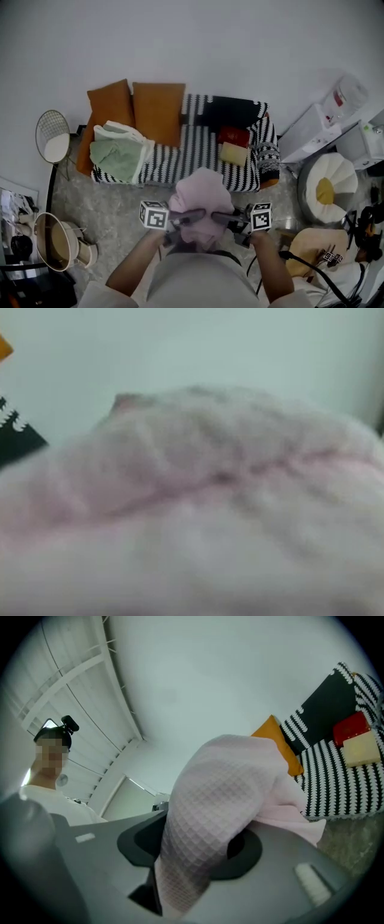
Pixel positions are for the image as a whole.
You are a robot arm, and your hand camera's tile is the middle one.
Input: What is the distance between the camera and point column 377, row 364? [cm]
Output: Around 123.0 cm.
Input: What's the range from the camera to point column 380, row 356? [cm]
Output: Maybe 119.3 cm.
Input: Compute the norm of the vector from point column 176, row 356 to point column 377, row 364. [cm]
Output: I'd say 139.1 cm.
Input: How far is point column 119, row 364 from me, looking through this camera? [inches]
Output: 34.5 in.
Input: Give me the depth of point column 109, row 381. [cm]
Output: 90.3 cm from the camera.
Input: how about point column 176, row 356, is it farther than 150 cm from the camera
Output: No
